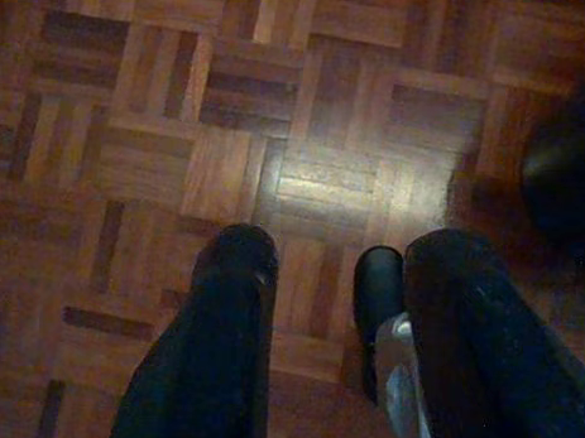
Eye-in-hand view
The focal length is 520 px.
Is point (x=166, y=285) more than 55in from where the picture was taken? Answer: nope
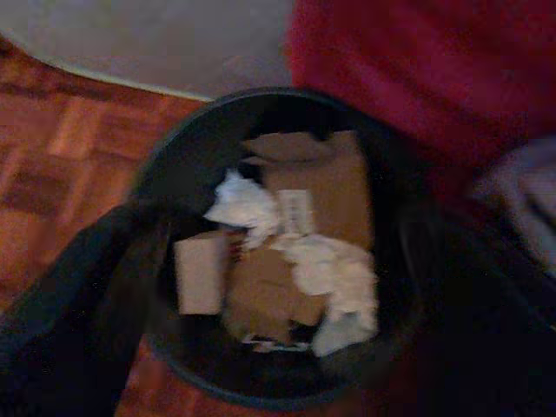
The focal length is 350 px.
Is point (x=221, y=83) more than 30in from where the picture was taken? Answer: nope
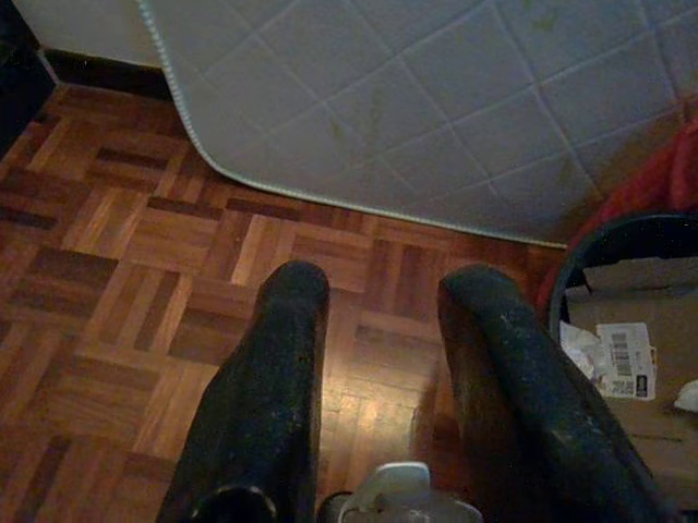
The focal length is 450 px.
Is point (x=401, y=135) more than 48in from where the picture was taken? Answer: nope
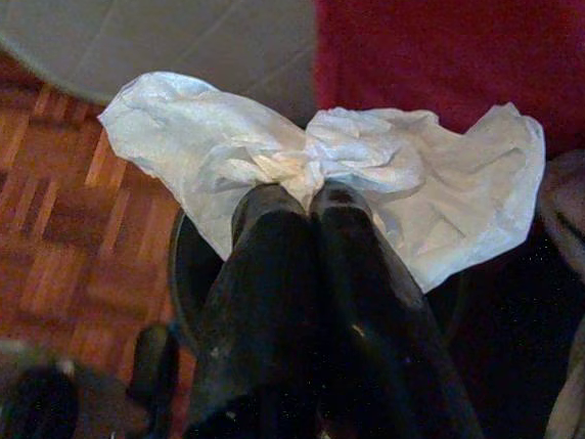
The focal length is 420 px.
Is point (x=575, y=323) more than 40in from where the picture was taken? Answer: nope
